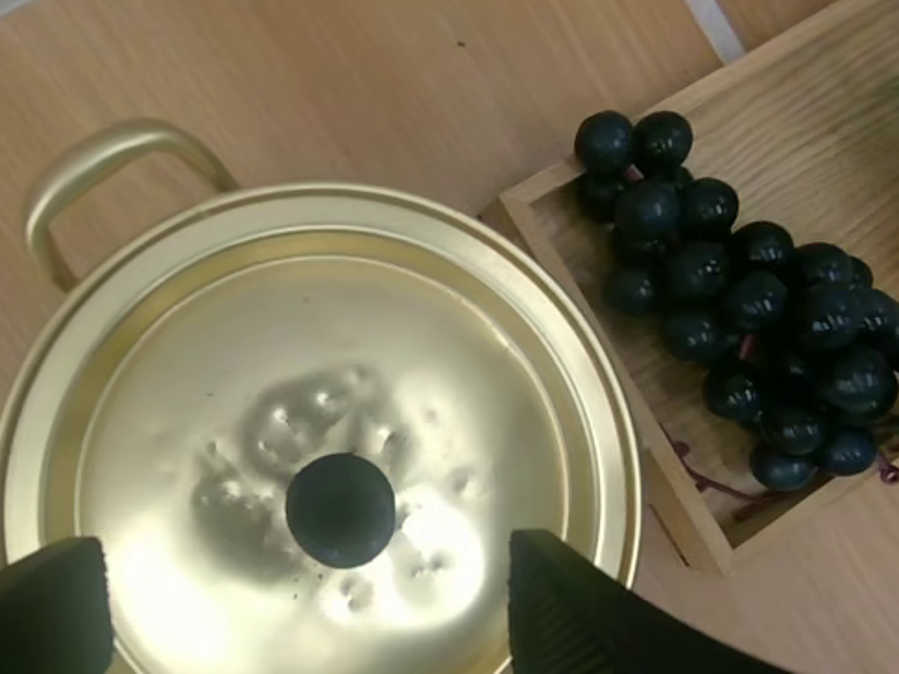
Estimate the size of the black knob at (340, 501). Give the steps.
Real span ≈ 2.6 cm
Edge pixels: (340, 453), (340, 567)
Span in the image = 567 − 453 = 114 px
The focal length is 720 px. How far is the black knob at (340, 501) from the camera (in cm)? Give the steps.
Depth = focal length × real span / span in the image = 720 × 2.6 / 114 = 16.4 cm
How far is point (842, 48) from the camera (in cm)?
29.1
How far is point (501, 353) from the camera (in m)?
0.201
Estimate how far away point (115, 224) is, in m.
0.254
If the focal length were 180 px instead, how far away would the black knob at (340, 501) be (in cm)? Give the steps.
Depth = focal length × real span / span in the image = 180 × 2.6 / 114 = 4.1 cm
